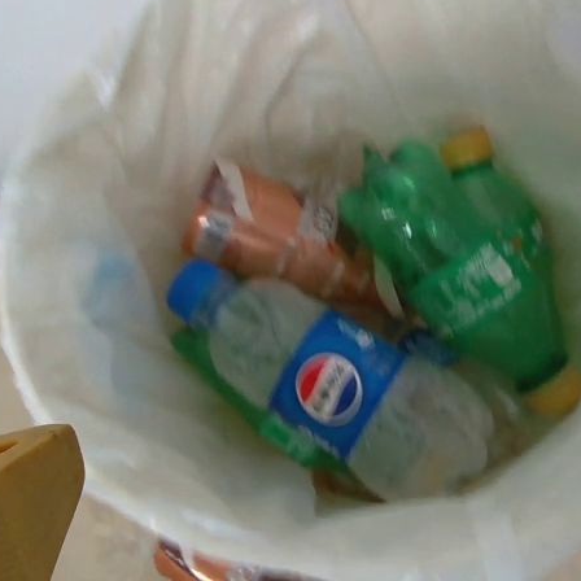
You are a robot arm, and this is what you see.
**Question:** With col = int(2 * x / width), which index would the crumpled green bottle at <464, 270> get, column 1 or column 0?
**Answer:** Column 1.

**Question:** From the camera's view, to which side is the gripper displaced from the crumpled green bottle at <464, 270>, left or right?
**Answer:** Left.

